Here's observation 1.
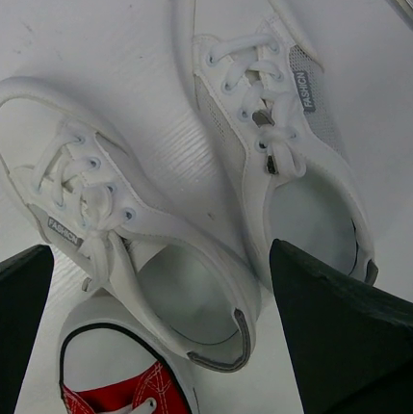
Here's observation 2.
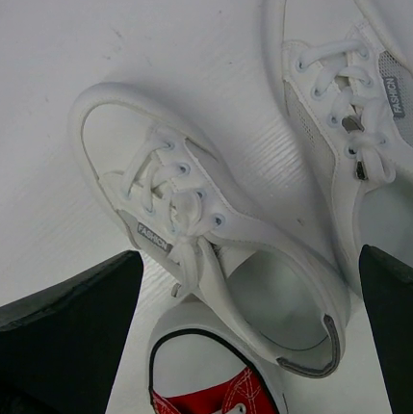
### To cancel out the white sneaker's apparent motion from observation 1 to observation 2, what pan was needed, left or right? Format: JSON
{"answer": "right"}

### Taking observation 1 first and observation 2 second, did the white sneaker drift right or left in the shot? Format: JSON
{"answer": "right"}

